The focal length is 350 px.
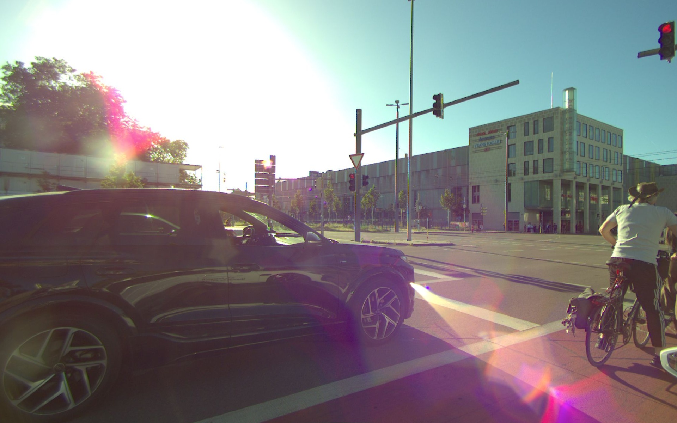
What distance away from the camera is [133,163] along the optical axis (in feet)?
142

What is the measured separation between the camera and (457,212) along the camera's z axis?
236 ft

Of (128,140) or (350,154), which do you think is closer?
(350,154)

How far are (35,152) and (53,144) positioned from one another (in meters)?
8.18

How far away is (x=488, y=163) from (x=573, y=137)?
15.0 metres

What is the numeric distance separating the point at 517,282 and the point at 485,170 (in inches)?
2701

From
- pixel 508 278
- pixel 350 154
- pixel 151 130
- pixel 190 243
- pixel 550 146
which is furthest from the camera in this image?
pixel 151 130

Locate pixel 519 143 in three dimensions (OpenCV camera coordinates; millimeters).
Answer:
(33534, -12791, 65172)

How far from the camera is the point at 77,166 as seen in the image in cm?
4018

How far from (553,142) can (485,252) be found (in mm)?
58005

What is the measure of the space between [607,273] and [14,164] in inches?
2003

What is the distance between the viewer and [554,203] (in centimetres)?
6016

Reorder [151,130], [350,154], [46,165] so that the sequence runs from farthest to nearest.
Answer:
1. [151,130]
2. [46,165]
3. [350,154]

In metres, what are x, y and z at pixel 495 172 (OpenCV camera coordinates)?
(30.61, -7.85, 68.89)

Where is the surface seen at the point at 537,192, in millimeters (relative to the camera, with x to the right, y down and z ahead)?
(35595, -3804, 62898)

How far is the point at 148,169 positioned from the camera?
1737 inches

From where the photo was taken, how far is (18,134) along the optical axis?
49693 millimetres

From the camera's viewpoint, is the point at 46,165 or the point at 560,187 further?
the point at 560,187

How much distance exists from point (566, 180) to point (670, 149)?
148 feet

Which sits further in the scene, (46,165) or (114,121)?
(114,121)

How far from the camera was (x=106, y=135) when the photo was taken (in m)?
56.3

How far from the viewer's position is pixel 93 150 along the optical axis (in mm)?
48043

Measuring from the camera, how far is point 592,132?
221 feet
